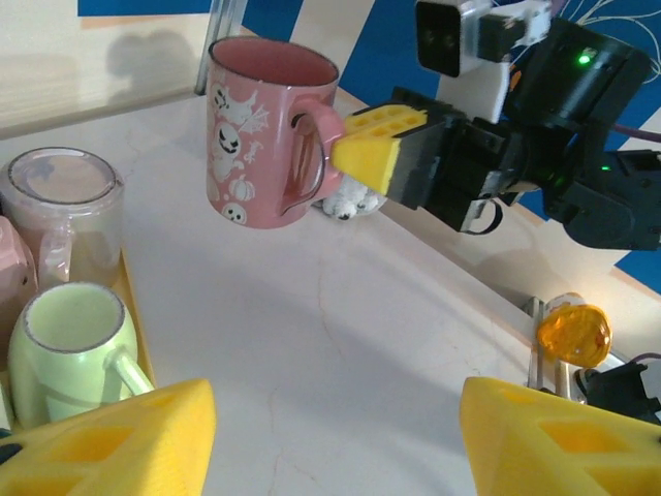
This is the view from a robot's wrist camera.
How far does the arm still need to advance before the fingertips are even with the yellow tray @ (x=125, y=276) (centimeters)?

28.6 centimeters

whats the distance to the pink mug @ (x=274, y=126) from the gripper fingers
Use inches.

7.6 inches

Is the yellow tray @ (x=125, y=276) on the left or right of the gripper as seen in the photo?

left

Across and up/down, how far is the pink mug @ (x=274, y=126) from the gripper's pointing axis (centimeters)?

3.8 centimeters to the left, 3.1 centimeters up

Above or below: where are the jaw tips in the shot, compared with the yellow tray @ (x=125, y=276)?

below

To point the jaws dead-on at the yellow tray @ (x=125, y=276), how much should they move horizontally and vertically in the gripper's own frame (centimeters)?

21.2 centimeters to the left, 13.2 centimeters down

